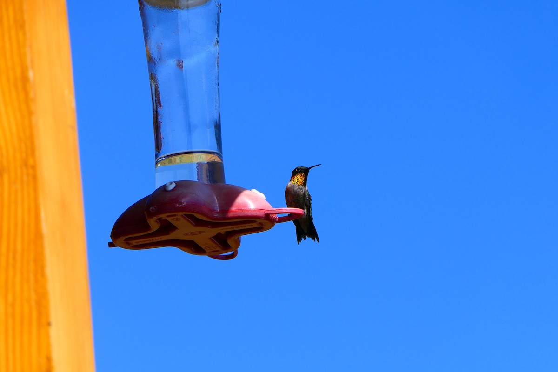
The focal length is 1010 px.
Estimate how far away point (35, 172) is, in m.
0.367
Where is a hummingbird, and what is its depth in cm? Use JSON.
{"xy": [301, 202], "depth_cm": 102.5}
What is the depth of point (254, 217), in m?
0.536
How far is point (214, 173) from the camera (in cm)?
57.5
